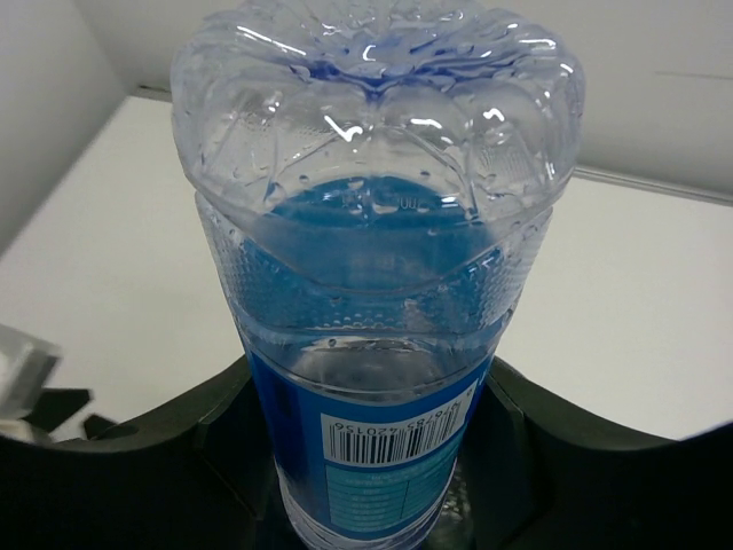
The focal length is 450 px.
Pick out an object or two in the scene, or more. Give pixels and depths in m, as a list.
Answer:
- blue label (378, 435): 0.089 m

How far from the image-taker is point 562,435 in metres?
0.067

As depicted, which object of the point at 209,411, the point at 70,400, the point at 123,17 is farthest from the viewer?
the point at 123,17

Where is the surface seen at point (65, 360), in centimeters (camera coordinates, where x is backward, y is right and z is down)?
(-53.8, -37.3, 9.6)

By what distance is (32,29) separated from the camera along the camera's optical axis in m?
0.675

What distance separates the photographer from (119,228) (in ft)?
2.076

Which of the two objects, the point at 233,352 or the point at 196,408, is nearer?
the point at 196,408

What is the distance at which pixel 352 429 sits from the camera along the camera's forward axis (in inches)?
3.45

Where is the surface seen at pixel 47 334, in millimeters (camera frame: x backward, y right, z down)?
(-556, -408, 67)

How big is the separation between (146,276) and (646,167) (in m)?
0.732

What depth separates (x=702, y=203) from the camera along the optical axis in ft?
2.097

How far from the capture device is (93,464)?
0.045 metres

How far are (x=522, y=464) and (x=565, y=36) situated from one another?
0.614 meters

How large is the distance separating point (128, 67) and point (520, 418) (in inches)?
37.02

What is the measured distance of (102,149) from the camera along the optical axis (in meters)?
0.711

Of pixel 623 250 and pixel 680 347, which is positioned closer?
pixel 680 347

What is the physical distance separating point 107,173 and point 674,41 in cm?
78.6

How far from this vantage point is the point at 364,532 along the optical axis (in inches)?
4.56
